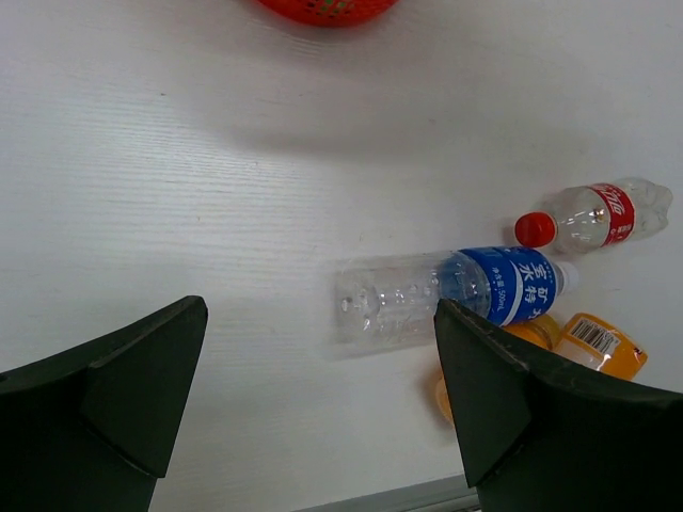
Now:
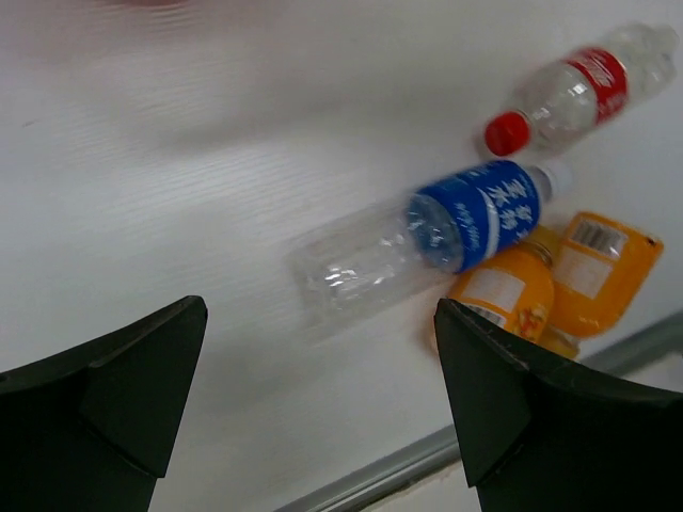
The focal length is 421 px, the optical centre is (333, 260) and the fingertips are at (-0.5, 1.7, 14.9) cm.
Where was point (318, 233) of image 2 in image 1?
[367, 261]
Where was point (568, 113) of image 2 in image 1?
[587, 227]
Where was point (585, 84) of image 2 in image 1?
[603, 208]
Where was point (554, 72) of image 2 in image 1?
[580, 191]
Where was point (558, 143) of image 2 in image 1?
[572, 252]
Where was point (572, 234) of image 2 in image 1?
[571, 329]
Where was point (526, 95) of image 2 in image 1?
[554, 205]
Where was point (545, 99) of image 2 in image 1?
[571, 211]
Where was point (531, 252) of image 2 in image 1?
[537, 333]
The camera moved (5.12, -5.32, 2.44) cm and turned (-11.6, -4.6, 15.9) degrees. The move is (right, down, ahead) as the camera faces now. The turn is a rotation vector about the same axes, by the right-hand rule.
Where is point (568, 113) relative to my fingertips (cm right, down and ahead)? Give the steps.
Same point in image 1: (587, 227)
Lens distortion: small
With the camera's turn undone = (587, 227) rotated by (11.6, 4.6, -15.9) degrees = (618, 53)
Shift in y = 53 - 113 = -60 px
Pixels from centre = 53 - 260 = -207 px
Depth = (focal length * move down - pixels from centre * move ahead) / shift = (421 * (-5.32) - (-207) * 2.44) / (-60) = (-2239.72 - (-505.08)) / (-60) = -1734.64 / (-60) = 28.9 cm
Right of the camera ≈ 16.3 cm
Down from the camera ≈ -10.2 cm
From the fingertips = (right, down, depth) - fingertips = (16.3, -10.2, 28.9) - (-0.5, 1.7, 14.9) = (16.8, -11.9, 14.0) cm
Would the fingertips close on that exact spot? no
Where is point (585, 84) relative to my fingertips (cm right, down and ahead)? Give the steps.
Same point in image 1: (603, 208)
Lens distortion: small
With the camera's turn undone = (603, 208) rotated by (11.6, 4.6, -15.9) degrees = (633, 25)
Shift in y = 25 - 84 = -59 px
Pixels from centre = 25 - 260 = -235 px
Depth = (focal length * move down - pixels from centre * move ahead) / shift = (421 * (-5.32) - (-235) * 2.44) / (-59) = (-2239.72 - (-573.4)) / (-59) = -1666.32 / (-59) = 28.2 cm
Right of the camera ≈ 17.1 cm
Down from the camera ≈ -12.0 cm
From the fingertips = (right, down, depth) - fingertips = (17.1, -12.0, 28.2) - (-0.5, 1.7, 14.9) = (17.6, -13.7, 13.3) cm
Would the fingertips close on that exact spot? no
